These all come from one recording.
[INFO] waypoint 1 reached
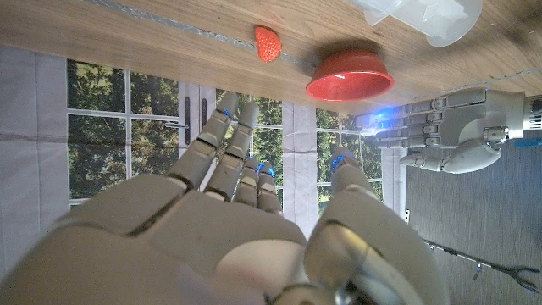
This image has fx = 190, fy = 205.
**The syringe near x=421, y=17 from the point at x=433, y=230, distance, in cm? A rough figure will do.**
Approximately 194cm.

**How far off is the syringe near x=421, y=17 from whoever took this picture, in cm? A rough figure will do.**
Approximately 20cm.

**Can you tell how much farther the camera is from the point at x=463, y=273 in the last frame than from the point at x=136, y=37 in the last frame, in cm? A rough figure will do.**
Approximately 107cm.

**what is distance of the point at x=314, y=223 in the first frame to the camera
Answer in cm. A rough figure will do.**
Approximately 72cm.

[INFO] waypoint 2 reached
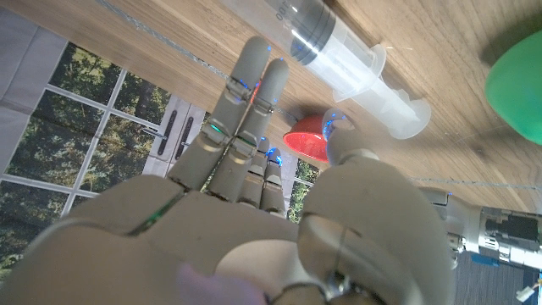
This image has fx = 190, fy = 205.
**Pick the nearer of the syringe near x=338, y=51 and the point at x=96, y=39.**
The syringe near x=338, y=51.

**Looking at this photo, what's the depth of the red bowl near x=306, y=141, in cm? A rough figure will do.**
Approximately 44cm.

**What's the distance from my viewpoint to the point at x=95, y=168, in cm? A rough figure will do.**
Approximately 47cm.

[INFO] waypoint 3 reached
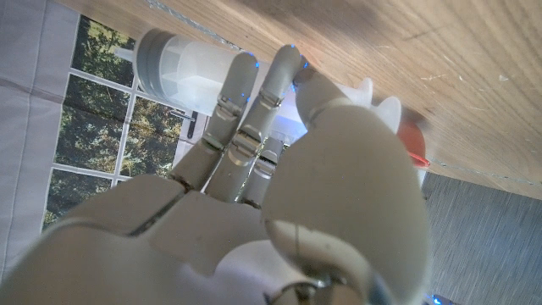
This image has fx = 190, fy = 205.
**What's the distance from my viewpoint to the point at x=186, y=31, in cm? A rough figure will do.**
Approximately 27cm.

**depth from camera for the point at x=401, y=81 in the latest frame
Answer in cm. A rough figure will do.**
Approximately 20cm.

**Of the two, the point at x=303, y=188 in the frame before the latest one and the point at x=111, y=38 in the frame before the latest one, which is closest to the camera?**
The point at x=111, y=38 in the frame before the latest one.

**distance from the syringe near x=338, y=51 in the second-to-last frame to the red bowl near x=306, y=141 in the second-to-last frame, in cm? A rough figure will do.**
Approximately 28cm.

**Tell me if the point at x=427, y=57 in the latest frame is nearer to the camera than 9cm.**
No.

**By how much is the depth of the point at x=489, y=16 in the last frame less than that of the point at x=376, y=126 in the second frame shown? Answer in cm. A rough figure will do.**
24cm.

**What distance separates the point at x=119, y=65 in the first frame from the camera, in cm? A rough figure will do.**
Approximately 45cm.

